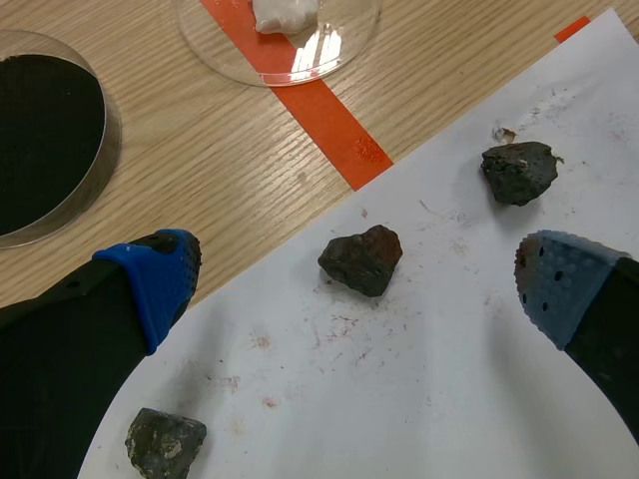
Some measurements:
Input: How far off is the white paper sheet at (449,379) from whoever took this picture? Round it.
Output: Roughly 14 cm.
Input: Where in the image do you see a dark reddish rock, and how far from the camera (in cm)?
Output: (361,258), 13 cm
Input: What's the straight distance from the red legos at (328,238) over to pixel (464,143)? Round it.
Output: I can't see the red legos here.
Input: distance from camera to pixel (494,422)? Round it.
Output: Roughly 14 cm.
